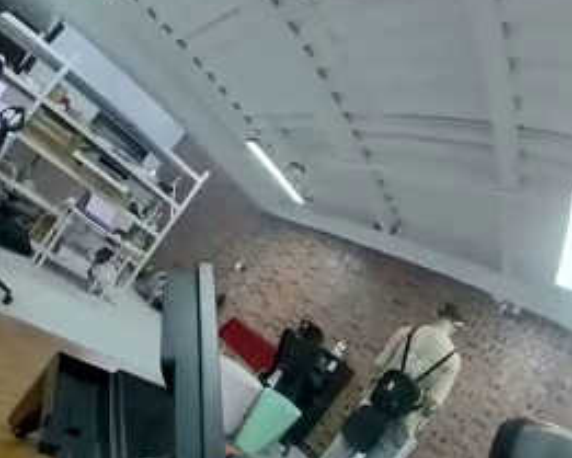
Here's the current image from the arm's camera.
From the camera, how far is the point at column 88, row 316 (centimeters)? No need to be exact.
About 239 centimeters from the camera.

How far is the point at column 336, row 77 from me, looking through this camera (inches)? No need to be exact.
Estimated at 106 inches.

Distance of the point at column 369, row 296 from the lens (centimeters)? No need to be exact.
I'd say 368 centimeters.

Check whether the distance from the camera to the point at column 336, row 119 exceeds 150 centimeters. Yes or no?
yes

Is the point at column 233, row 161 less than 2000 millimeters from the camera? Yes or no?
no

